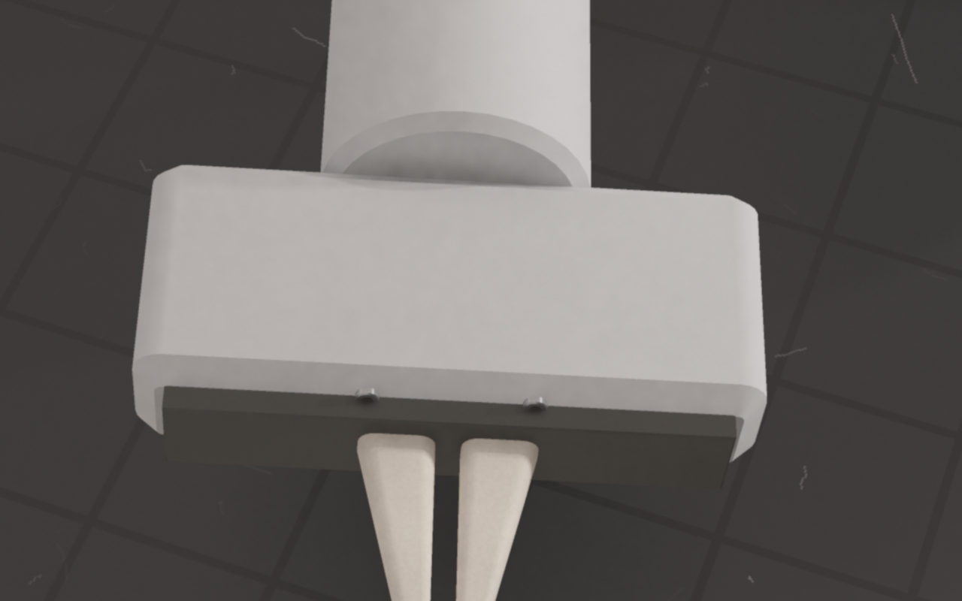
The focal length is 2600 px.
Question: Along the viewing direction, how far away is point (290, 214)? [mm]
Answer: 544

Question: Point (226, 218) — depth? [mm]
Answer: 542

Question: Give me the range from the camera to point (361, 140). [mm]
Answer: 550

